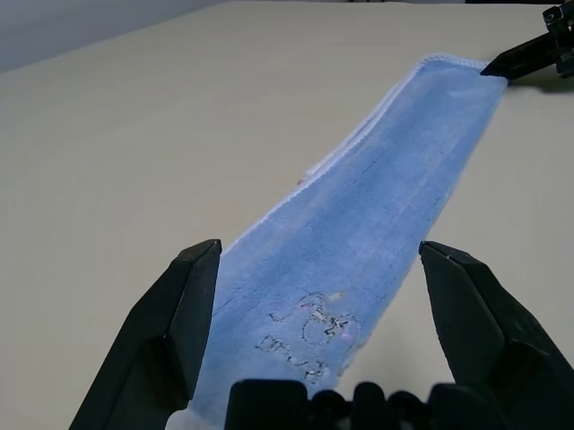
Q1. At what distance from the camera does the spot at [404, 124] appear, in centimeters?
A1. The camera is 28.9 cm from the spot at [404, 124].

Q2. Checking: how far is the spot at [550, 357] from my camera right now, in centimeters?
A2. It's 6.8 cm away.

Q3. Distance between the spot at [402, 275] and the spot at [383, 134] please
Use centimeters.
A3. Best guess: 13.2 cm.

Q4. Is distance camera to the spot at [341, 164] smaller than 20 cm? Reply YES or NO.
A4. NO.

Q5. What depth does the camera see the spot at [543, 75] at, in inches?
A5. About 13.1 in.

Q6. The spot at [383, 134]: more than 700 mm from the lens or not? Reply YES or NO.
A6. NO.

